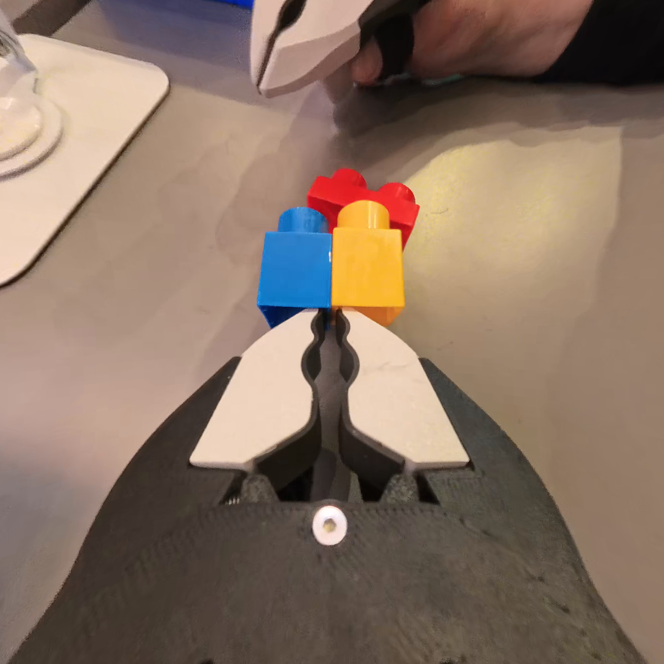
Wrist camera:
Prompt: I need the actual distance from the blue block at (294, 273) to the spot at pixel (582, 516), not the on-screen one.
Response: The 3D distance between the blue block at (294, 273) and the spot at pixel (582, 516) comes to 7.2 in.

Prompt: Which is nearer to the camera, would you say: the spot at pixel (96, 432) or the blue block at (294, 273)?
Response: Of the spot at pixel (96, 432) and the blue block at (294, 273), the camera is closer to the blue block at (294, 273).

Prompt: Estimate how far from the lens the spot at pixel (373, 430) is.
Response: The camera is separated from the spot at pixel (373, 430) by 2.8 in.

Prompt: Is it more than 13 in from the camera to the spot at pixel (68, 232)?
Response: No.

Prompt: Is the spot at pixel (18, 93) or the spot at pixel (308, 355) the nearer one?
Response: Between the spot at pixel (18, 93) and the spot at pixel (308, 355), the lens is nearest to the spot at pixel (308, 355).

Prompt: Which is at a greater distance from the camera, the spot at pixel (246, 52) or the spot at pixel (582, 516)?
Response: Of the spot at pixel (246, 52) and the spot at pixel (582, 516), the one sitting further away is the spot at pixel (246, 52).

Prompt: Estimate the real-world distance between the spot at pixel (246, 52) and the spot at pixel (96, 432).
Response: A straight line from the spot at pixel (246, 52) to the spot at pixel (96, 432) would be 12.8 in long.

